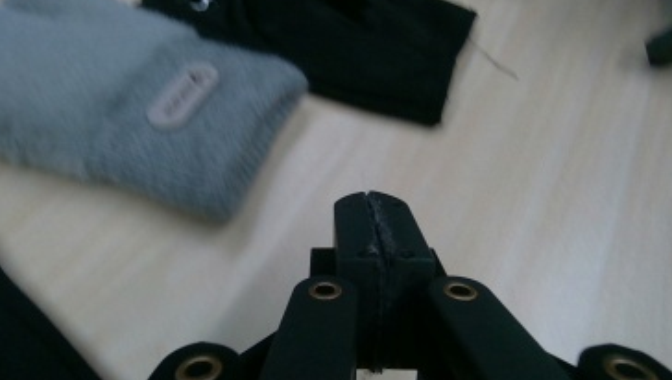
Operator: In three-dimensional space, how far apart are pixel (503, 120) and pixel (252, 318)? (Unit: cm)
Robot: 15 cm.
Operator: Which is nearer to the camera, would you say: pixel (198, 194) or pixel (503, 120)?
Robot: Pixel (198, 194).
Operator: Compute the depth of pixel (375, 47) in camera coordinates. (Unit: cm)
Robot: 21 cm.
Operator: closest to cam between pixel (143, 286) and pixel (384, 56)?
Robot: Pixel (143, 286).
